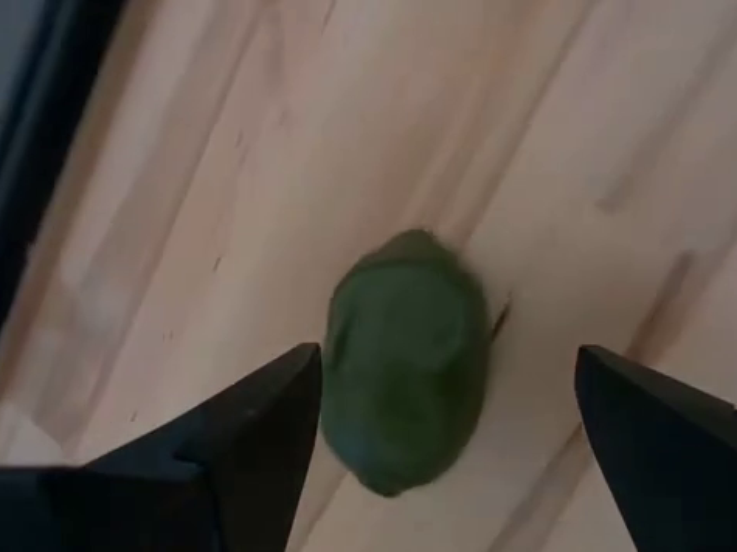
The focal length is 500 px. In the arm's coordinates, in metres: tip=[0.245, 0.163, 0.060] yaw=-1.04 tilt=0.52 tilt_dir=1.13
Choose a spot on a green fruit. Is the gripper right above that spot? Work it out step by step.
Green fruit: at (407, 358)
Going straight down, the gripper lands at: (495, 356)
Offset right in the image: about -0.021 m
Offset up in the image: about 0.000 m
Image right, in the arm's axes = (cos(yaw), sin(yaw)) = (cos(-1.04), sin(-1.04)) = (0.506, -0.862)
Image up, in the arm's axes = (-sin(yaw), cos(yaw)) = (0.862, 0.506)
Move = offset right * image right + offset up * image up = -0.021 * (0.506, -0.862) + 0.000 * (0.862, 0.506) = (-0.011, 0.018) m
Target = tip + move = (0.245, 0.163) + (-0.011, 0.018) = (0.234, 0.181) m
Length of the move = sqrt((-0.011)^2 + 0.018^2) = 0.021 m
Lined up (within 0.02 m)? 0.021 >= 0.02, so no
